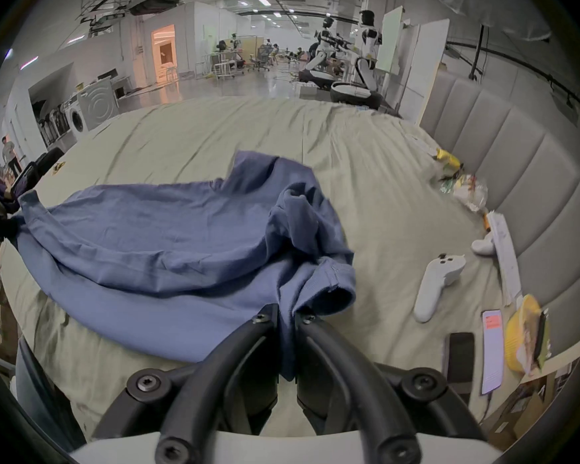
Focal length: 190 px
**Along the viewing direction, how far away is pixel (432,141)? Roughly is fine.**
591 mm

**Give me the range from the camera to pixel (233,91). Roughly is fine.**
2733 mm

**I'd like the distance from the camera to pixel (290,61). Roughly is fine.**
4491 mm

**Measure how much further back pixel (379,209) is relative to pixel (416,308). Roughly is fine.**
110 mm

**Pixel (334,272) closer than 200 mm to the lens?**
yes

